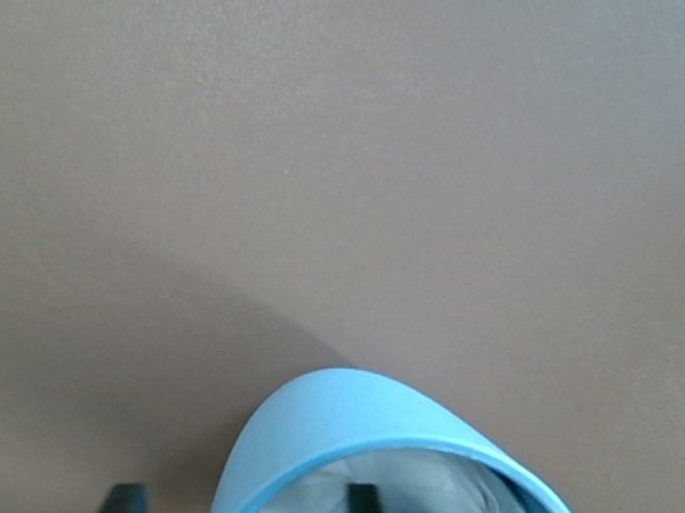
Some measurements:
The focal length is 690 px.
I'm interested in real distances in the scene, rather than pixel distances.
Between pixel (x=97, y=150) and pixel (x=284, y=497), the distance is 12.2cm.
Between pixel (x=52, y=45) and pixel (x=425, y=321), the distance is 14.8cm.
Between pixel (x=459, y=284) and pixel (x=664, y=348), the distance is 7.5cm.
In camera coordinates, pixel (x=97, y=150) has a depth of 21.3cm.
